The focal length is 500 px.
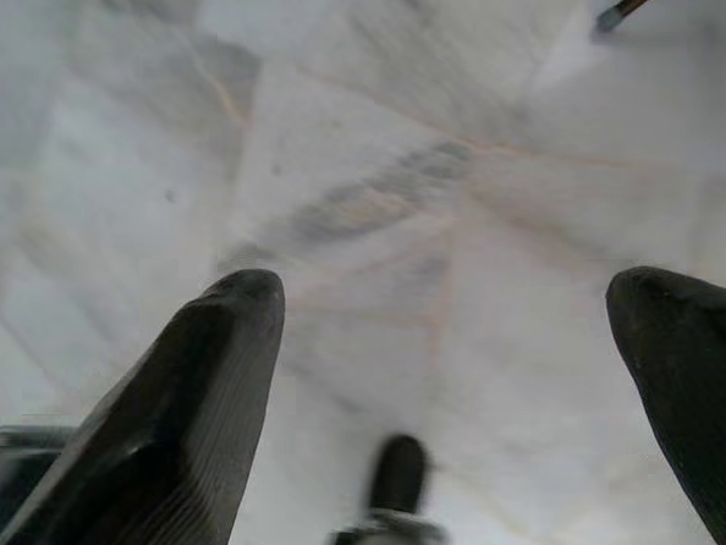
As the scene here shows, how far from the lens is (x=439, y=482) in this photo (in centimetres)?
61.2

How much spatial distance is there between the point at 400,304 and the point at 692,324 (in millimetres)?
572

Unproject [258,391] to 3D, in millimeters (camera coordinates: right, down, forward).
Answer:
(-18, 20, 83)

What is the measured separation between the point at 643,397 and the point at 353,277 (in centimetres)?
56.9

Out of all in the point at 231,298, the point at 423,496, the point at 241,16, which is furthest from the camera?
the point at 241,16

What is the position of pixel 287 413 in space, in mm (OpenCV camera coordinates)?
(-99, 184, 640)

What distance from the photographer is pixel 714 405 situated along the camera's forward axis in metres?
0.068

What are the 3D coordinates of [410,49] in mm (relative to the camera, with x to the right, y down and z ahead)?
(65, -315, 689)

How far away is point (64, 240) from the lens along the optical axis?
775mm

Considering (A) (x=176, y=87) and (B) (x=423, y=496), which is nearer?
(B) (x=423, y=496)

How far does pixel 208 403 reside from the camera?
0.060 metres

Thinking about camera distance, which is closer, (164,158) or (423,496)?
(423,496)

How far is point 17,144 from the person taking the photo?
0.802 meters

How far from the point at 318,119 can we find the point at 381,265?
22.8 cm

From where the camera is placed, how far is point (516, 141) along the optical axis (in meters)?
0.662

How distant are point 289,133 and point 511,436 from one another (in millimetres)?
504

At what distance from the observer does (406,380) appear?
2.068 ft

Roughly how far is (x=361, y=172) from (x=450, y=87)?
0.173 metres

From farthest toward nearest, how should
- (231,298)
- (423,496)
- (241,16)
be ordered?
(241,16)
(423,496)
(231,298)

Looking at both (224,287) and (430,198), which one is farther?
(430,198)

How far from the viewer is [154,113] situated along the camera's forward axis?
77.0 centimetres

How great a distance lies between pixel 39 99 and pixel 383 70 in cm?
56.9

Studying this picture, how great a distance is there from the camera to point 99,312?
2.413 ft
